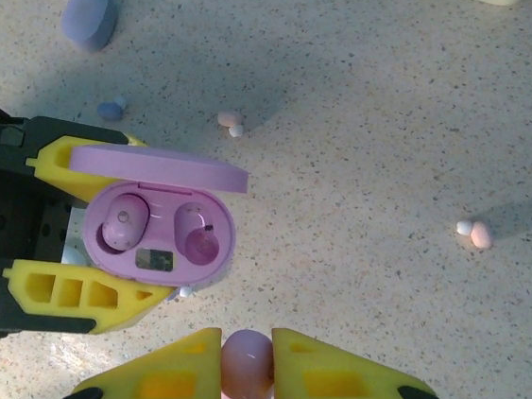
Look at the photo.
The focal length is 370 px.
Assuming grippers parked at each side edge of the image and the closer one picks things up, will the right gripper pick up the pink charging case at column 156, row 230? no
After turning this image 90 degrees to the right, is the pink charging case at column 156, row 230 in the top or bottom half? top
